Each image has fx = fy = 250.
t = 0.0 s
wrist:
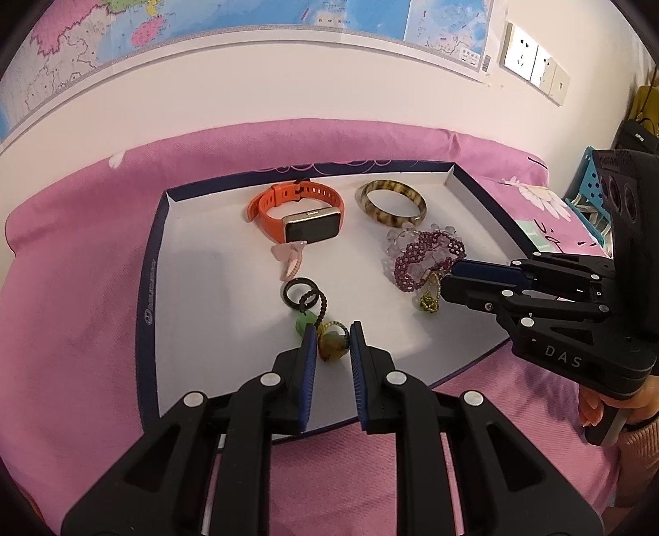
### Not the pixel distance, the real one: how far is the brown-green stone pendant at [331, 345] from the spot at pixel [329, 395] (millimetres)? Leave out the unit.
27

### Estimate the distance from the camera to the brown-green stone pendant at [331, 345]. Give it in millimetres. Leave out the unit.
126

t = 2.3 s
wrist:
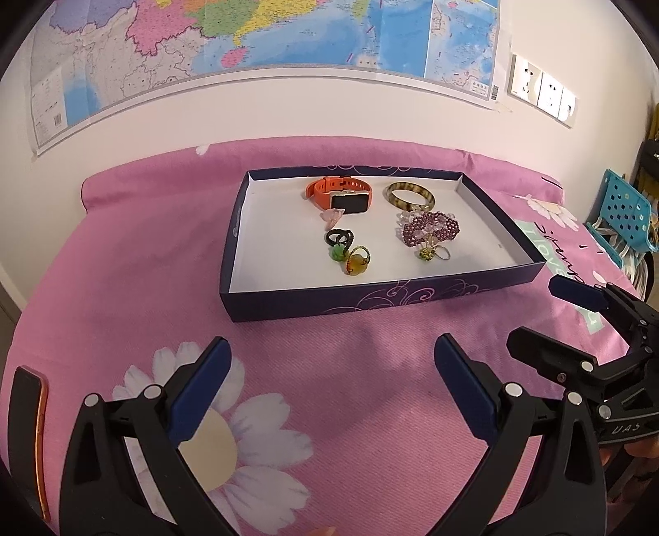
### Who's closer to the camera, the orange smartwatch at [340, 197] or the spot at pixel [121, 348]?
spot at pixel [121, 348]

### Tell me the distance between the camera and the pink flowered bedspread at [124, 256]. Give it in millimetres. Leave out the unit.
206

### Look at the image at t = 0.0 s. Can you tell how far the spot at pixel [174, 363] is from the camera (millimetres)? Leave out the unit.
116

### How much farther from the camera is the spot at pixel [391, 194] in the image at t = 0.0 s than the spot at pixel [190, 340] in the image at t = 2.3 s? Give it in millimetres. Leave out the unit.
86

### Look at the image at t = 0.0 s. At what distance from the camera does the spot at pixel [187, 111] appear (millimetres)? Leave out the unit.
200

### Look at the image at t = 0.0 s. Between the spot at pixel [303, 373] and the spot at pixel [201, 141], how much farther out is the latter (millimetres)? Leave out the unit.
134

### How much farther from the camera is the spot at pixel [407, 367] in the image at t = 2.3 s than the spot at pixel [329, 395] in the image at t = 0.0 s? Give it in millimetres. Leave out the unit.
31

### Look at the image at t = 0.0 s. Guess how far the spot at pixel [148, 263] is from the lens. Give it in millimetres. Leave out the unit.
126

